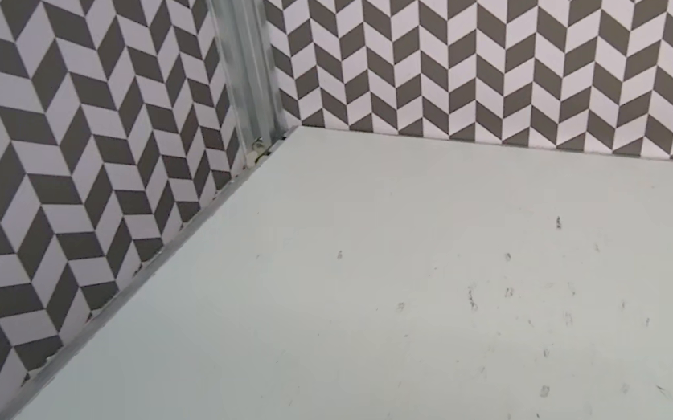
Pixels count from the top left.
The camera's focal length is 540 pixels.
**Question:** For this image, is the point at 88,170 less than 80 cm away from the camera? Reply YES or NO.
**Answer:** YES

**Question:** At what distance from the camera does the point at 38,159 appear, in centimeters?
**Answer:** roughly 34.8 cm

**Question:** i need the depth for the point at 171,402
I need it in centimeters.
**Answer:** roughly 28.3 cm

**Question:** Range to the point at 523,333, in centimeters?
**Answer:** roughly 27.7 cm

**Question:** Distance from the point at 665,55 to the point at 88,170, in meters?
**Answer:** roughly 0.417 m

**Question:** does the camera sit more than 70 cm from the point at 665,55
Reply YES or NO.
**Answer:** NO

